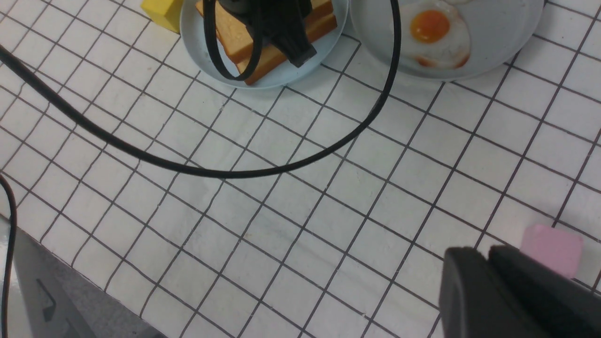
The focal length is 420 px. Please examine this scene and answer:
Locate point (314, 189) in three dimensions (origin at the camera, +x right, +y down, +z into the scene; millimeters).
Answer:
(5, 13, 422)

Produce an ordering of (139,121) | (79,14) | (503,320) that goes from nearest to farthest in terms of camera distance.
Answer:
(503,320), (139,121), (79,14)

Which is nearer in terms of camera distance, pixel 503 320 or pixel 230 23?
pixel 503 320

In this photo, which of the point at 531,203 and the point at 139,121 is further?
the point at 139,121

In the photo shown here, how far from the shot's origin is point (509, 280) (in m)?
0.088

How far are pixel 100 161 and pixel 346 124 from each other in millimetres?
273

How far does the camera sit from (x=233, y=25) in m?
0.434

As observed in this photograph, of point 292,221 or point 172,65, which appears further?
point 172,65

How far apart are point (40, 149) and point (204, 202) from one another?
8.42 inches

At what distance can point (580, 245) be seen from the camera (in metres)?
0.336

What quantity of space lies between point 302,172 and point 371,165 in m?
0.069

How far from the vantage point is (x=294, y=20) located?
336 mm

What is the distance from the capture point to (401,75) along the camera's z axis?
1.433ft

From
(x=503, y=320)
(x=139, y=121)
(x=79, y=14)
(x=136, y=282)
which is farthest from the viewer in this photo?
(x=79, y=14)

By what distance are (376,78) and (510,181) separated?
164 mm

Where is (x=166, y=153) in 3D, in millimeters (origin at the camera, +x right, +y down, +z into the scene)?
(-154, -25, 460)

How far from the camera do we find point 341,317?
38.7cm

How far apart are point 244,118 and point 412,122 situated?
0.574ft

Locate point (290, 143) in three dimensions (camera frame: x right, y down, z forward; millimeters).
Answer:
(-20, -34, 439)

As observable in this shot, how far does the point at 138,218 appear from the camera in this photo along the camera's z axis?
0.447 meters

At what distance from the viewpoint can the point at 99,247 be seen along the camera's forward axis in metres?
0.446

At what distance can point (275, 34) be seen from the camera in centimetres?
33.3

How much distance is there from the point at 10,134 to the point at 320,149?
371 mm
